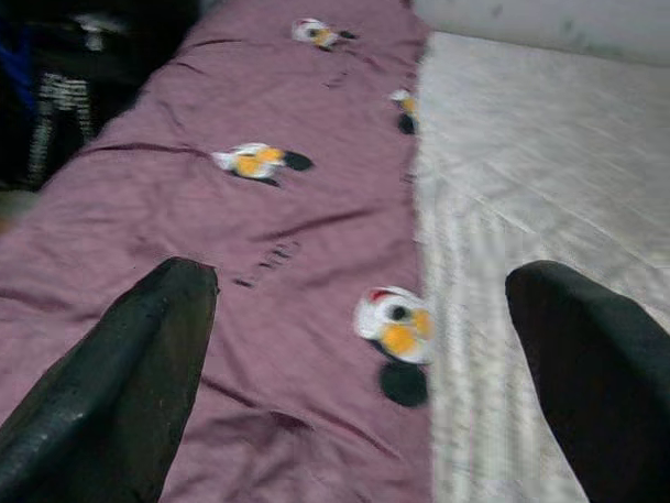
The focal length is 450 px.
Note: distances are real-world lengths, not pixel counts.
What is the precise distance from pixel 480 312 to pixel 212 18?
83.2cm

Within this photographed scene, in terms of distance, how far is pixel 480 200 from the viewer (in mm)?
653

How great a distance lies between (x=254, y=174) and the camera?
0.60 metres

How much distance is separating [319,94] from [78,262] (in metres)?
0.49

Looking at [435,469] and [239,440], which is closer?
[239,440]

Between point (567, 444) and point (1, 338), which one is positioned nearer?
point (567, 444)

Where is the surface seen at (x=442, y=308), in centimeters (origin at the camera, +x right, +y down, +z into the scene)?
(12.2, 6.4, 50.4)

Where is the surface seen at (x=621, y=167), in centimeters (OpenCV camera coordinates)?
(48.7, -14.2, 76.2)

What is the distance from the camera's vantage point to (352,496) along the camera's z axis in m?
0.33

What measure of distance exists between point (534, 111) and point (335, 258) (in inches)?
23.89

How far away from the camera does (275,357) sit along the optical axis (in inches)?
16.19

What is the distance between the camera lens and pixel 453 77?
95.0cm

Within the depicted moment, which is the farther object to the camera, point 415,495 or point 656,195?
point 656,195

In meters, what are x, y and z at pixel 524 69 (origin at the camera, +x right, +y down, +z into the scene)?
(0.432, -0.414, 1.016)

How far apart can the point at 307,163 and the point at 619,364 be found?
596 millimetres

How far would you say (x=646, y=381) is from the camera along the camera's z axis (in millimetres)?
61

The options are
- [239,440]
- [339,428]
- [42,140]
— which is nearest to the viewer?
[239,440]

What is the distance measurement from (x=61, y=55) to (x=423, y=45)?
79.5cm

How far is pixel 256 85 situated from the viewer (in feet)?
2.60

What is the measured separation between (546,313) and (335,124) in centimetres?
66.6

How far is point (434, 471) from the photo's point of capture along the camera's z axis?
0.38m

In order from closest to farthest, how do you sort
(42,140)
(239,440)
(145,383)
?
(145,383) < (239,440) < (42,140)

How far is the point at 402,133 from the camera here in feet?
2.33
